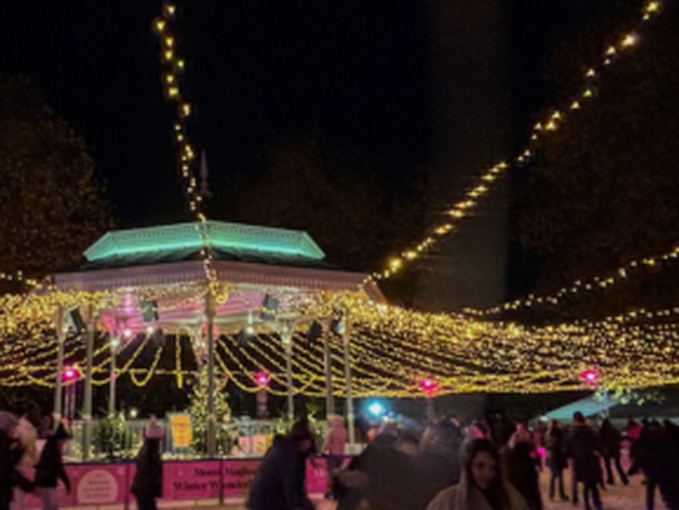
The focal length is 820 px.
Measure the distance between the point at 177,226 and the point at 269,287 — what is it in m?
2.09

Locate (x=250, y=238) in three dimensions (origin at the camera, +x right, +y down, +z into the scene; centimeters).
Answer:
(-172, -31, 1562)

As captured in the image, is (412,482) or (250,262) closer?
(412,482)

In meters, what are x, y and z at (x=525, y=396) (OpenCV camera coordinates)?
(9.22, 7.23, 43.78)

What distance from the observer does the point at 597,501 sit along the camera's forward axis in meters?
13.2

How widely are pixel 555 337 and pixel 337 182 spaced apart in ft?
41.3

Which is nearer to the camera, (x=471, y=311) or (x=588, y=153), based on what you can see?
(x=588, y=153)

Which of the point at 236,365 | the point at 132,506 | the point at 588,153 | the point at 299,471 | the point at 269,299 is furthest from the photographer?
the point at 236,365

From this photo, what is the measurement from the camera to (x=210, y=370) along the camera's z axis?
14330 millimetres

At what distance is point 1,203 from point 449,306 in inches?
669

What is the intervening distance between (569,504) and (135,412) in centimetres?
1068

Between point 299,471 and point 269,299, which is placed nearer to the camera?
point 299,471

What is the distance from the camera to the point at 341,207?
1152 inches

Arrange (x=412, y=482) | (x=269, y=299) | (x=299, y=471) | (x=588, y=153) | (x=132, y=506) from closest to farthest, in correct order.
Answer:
(x=412, y=482), (x=299, y=471), (x=132, y=506), (x=269, y=299), (x=588, y=153)

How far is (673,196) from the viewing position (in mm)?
19981

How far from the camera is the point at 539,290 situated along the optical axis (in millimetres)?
26152

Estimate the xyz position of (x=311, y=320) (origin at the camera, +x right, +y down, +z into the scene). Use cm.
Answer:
(-68, 150, 1878)

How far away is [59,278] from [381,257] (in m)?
16.9

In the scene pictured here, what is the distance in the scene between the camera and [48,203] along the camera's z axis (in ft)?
73.9

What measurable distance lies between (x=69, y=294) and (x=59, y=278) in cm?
88

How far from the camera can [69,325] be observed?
17437 millimetres

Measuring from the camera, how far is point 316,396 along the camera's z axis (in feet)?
104

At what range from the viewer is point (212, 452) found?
48.8 feet
